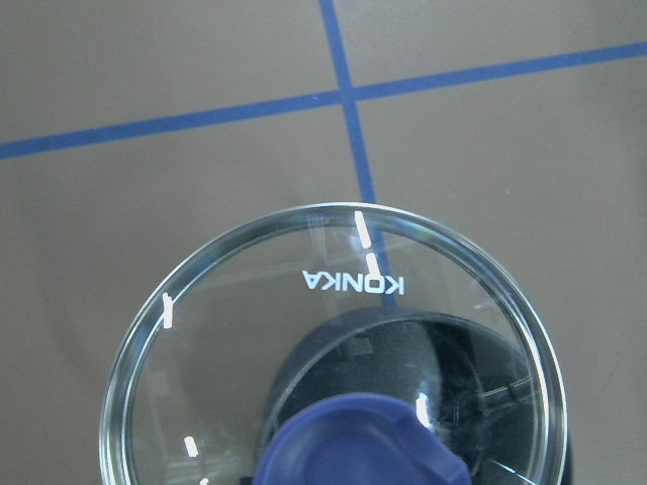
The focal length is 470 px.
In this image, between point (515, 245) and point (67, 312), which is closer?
point (67, 312)

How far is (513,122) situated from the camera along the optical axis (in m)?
0.343

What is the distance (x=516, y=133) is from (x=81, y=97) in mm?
304

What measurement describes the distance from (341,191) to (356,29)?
0.115 meters

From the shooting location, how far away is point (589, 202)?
349mm

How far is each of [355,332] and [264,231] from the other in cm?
8.2

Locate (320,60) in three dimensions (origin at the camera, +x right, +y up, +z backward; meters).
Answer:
(-0.002, 0.129, -0.328)

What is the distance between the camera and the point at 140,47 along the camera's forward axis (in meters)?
0.315

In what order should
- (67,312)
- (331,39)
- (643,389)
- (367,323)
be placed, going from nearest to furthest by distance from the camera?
(367,323) → (67,312) → (331,39) → (643,389)

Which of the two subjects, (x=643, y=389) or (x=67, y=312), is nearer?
(x=67, y=312)

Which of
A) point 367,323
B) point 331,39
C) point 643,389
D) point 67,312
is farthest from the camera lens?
point 643,389

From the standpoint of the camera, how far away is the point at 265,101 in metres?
0.324

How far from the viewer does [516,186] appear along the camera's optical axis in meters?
0.343

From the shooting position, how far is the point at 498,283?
0.689ft

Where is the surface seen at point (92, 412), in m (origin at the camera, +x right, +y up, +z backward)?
(-0.153, -0.111, -0.310)

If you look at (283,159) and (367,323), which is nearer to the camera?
(367,323)

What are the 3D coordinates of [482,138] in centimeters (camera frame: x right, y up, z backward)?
(11.5, 7.7, -34.0)

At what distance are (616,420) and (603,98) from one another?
24.2 cm

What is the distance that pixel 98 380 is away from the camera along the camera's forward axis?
1.019 ft

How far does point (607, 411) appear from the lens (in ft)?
1.145

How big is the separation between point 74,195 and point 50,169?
0.023 meters

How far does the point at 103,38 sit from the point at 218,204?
0.134 metres

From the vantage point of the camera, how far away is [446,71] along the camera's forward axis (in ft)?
1.107
